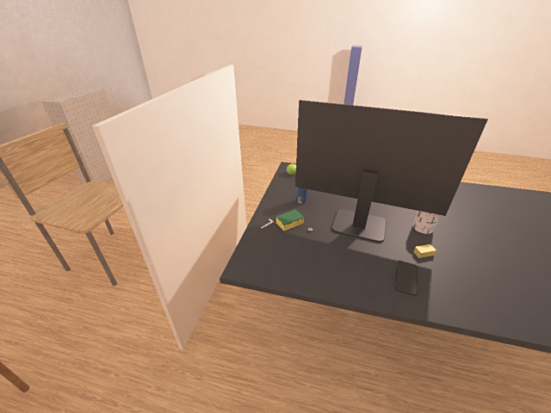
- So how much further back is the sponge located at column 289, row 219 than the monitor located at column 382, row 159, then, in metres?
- roughly 0.18 metres
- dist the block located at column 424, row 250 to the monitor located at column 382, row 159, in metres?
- roughly 0.39 metres
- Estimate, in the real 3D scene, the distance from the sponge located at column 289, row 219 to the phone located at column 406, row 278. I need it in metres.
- roughly 0.50 metres
